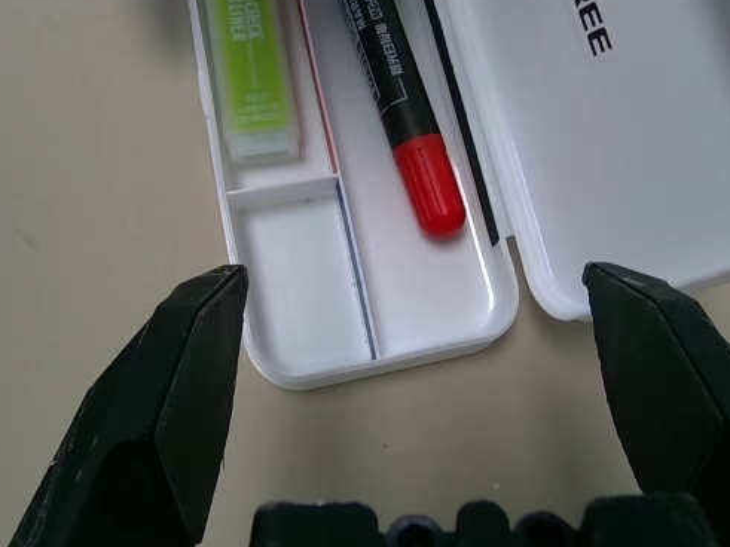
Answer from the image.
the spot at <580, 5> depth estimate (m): 0.16
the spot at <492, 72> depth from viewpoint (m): 0.20
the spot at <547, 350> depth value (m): 0.19
